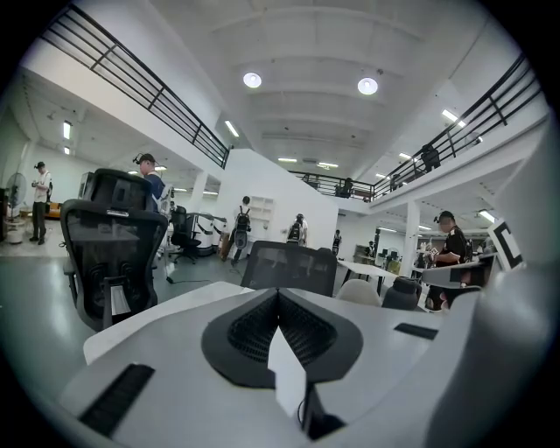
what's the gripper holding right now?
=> nothing that i can see
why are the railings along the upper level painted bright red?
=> they're black, not red
How far off is the black chair seen at [289, 267] from whoever took this picture? Tell me briefly.
=> 2.2 ft or so.
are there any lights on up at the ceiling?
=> yes, several ceiling lights are on.
